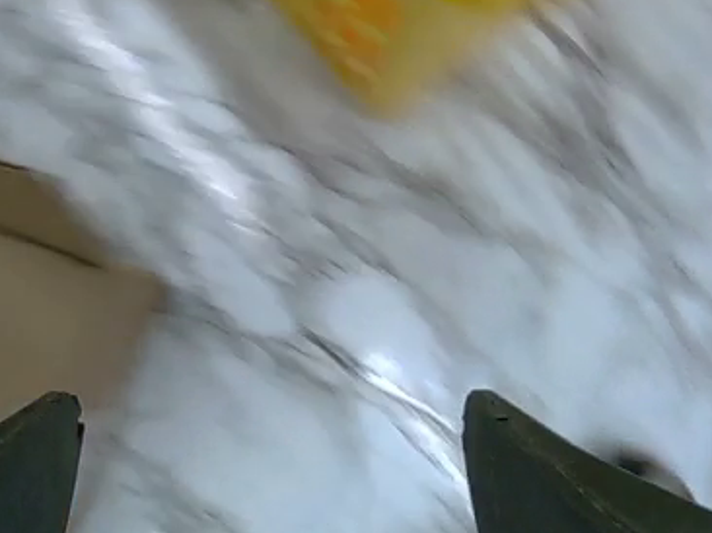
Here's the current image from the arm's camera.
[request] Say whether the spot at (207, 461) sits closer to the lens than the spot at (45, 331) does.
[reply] No
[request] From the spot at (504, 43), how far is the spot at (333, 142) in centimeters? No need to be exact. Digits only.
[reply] 10
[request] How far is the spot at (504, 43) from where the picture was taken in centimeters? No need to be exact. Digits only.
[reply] 40
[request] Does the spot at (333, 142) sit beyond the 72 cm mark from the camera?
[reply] No
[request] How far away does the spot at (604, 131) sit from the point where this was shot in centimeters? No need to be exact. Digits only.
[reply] 39
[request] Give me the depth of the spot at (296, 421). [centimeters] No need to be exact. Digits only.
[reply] 37
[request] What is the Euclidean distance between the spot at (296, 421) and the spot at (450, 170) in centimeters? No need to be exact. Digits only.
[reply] 14
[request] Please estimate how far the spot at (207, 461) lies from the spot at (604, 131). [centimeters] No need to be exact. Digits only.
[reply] 26
